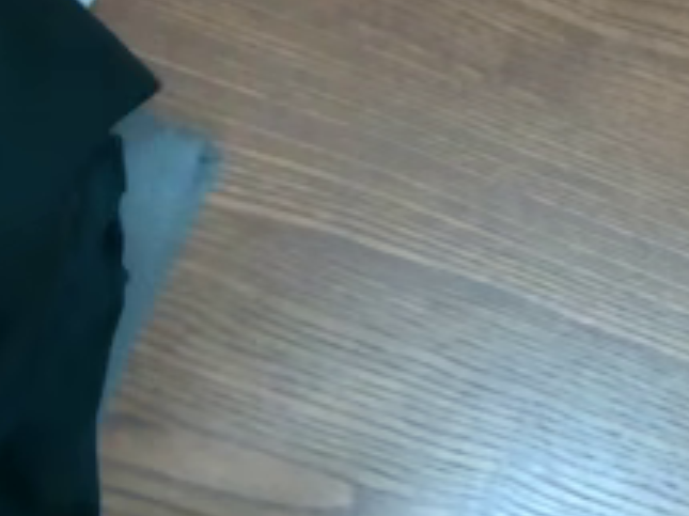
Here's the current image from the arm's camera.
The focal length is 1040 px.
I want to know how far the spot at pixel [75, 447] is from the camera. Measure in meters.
The camera sees the spot at pixel [75, 447] at a depth of 0.308 m.
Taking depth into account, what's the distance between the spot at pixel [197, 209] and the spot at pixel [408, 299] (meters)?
The distance separating the spot at pixel [197, 209] and the spot at pixel [408, 299] is roughly 0.083 m.
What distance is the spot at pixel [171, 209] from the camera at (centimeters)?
The spot at pixel [171, 209] appears at a camera distance of 38.3 cm.
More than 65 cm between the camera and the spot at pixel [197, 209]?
Nope
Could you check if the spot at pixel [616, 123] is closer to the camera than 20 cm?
Nope
